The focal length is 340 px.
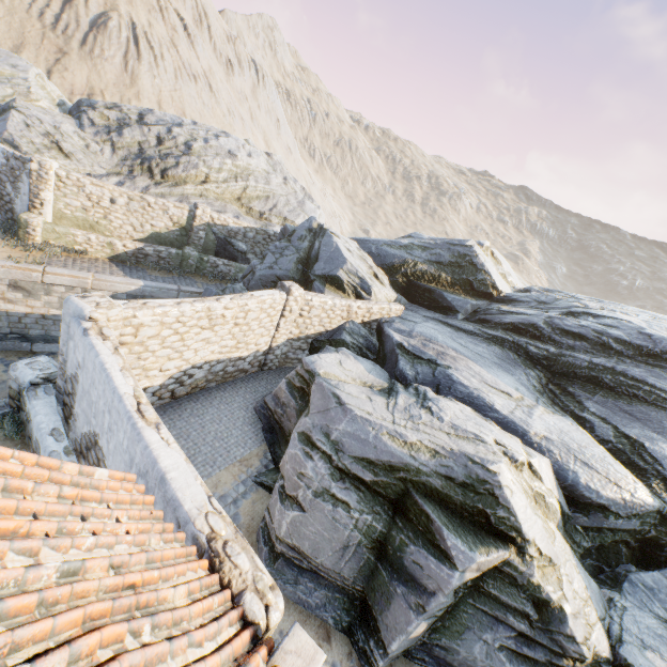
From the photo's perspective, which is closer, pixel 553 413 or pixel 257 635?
pixel 257 635

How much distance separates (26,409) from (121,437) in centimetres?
354

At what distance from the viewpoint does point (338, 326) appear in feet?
44.1

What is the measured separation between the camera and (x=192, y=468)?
4368 millimetres

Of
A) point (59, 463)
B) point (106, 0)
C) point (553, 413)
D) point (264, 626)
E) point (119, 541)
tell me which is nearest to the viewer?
point (119, 541)

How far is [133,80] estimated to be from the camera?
40270 millimetres

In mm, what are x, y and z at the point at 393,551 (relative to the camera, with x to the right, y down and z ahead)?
(1048, 3779, 5968)

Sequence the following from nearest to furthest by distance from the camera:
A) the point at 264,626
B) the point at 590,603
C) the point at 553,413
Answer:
the point at 264,626 < the point at 590,603 < the point at 553,413

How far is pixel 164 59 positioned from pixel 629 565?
206ft

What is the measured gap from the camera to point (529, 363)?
13.0 metres

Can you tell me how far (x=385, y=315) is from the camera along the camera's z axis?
14.8m

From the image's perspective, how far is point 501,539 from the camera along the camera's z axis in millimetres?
5997

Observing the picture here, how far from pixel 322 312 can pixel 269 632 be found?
390 inches

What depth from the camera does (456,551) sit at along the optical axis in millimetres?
5356

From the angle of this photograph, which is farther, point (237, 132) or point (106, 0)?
point (237, 132)

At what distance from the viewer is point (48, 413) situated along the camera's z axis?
6483 millimetres

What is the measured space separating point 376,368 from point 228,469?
5.78 m

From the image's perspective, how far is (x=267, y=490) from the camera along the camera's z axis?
314 inches

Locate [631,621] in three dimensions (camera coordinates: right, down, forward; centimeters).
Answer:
(591, 571, 683)

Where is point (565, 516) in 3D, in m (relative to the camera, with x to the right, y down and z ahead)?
(5.28, 4.16, 7.81)

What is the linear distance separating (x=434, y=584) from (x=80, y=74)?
52689 millimetres

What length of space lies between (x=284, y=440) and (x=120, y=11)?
5889cm
